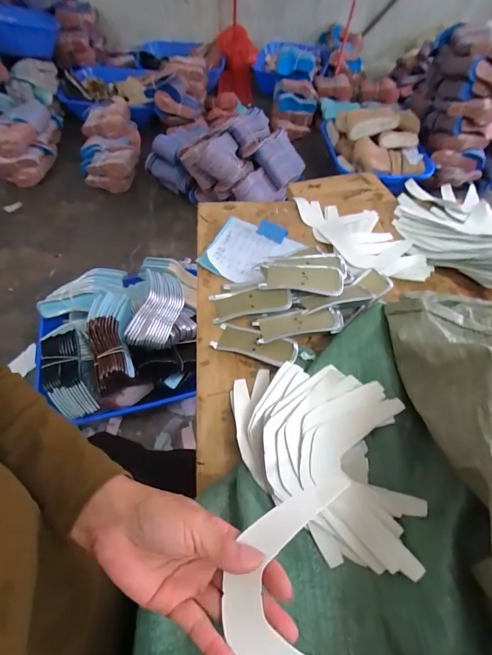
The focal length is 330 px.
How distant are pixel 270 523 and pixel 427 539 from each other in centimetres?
17.4

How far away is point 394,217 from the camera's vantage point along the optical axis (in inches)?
25.60

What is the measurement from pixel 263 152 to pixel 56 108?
1.178 m

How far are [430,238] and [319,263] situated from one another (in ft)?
0.837

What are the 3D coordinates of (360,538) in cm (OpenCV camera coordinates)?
(11.9, 21.9, 33.6)

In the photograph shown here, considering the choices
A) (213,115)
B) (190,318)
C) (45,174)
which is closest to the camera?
(190,318)

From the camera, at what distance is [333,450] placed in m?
0.374

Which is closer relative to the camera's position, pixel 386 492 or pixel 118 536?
pixel 118 536

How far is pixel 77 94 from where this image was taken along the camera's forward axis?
1.899 metres

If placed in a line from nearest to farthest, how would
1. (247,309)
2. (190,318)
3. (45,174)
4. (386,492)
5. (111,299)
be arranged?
(386,492) < (247,309) < (111,299) < (190,318) < (45,174)

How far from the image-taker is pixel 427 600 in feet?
0.945

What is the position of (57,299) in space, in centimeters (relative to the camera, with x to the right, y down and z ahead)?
(-59.2, -8.6, 102.7)

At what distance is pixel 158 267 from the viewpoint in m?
1.136

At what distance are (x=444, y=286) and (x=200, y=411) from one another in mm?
451

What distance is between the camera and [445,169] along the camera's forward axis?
6.171ft

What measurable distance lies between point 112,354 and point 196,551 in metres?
0.700

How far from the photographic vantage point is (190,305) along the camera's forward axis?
112.7 cm

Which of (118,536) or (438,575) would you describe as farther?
(438,575)

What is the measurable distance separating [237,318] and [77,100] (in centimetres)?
215.8

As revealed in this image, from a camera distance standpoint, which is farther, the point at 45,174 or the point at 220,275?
the point at 45,174

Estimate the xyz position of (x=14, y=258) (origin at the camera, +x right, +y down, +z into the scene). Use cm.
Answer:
(-105.7, -31.4, 150.4)

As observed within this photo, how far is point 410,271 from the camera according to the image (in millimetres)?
556

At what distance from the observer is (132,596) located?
0.229 m
